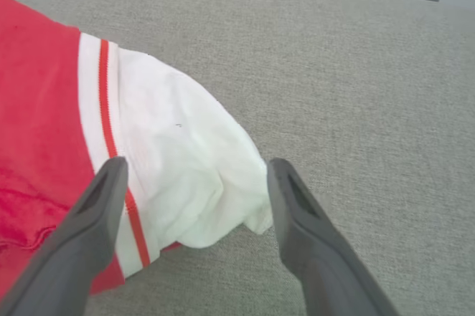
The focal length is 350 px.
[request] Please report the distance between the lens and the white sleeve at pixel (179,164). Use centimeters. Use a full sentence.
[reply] The white sleeve at pixel (179,164) has a depth from the camera of 14.0cm.
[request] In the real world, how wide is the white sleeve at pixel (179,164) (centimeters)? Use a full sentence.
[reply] The physical width of the white sleeve at pixel (179,164) comes out to 5.0cm.
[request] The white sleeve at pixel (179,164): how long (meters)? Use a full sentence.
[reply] The span of the white sleeve at pixel (179,164) along its longest direction is 0.081m.
